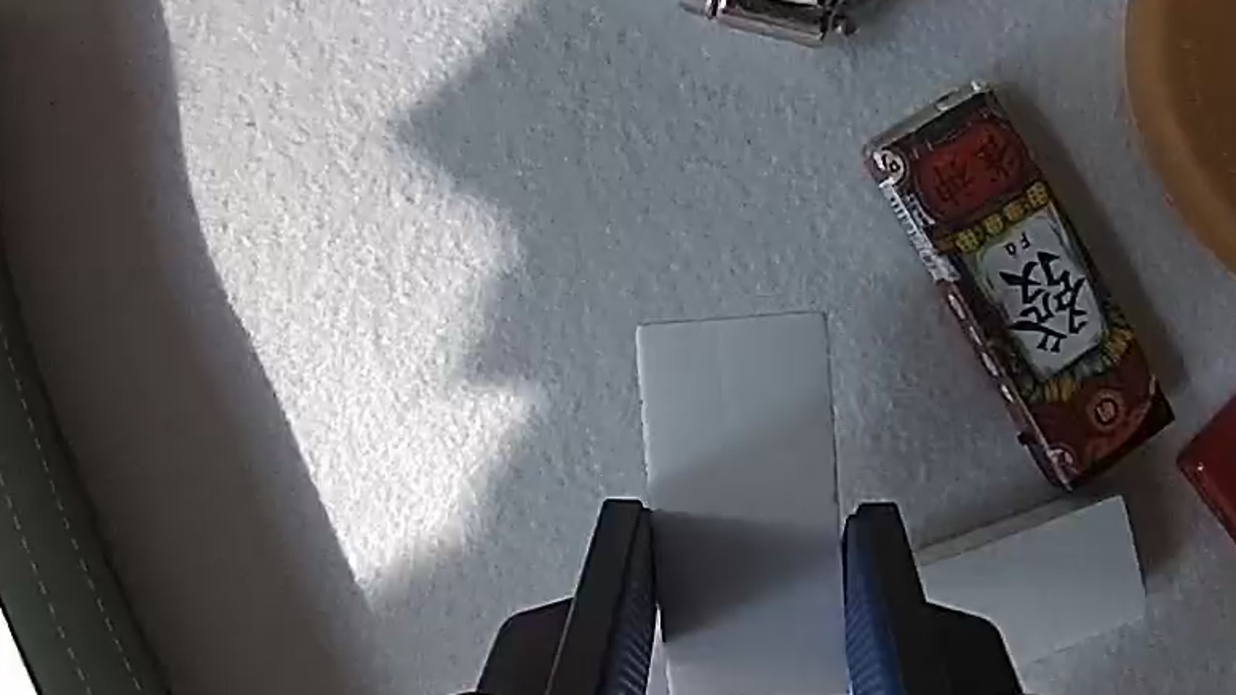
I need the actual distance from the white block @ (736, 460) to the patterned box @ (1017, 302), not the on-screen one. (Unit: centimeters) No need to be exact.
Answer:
about 9 cm
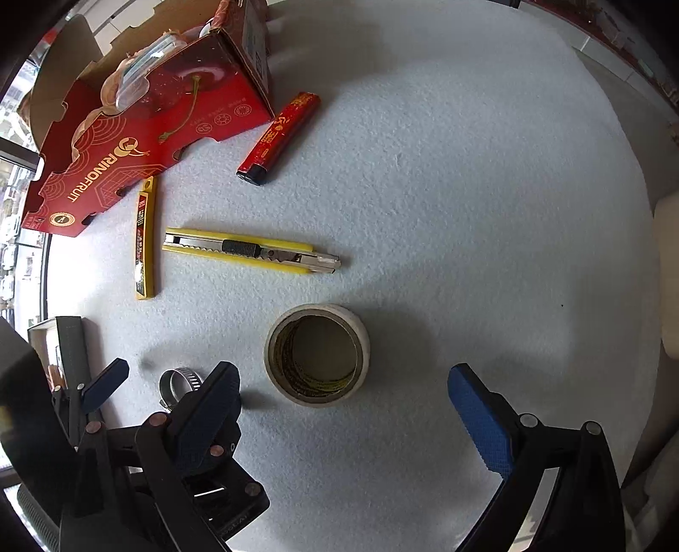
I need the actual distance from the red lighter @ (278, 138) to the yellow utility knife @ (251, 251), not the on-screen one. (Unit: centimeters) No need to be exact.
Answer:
about 7 cm
